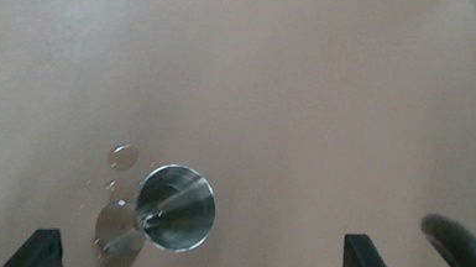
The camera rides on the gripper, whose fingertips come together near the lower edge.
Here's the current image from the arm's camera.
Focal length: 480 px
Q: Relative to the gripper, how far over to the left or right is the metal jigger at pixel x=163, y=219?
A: For the metal jigger at pixel x=163, y=219: 1.2 inches to the left.
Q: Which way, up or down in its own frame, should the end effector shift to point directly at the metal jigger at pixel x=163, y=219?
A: To aim directly at the metal jigger at pixel x=163, y=219, the end effector must shift, in its own frame, down.
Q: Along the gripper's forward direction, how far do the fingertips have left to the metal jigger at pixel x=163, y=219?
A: 4.6 inches in the pointing direction.
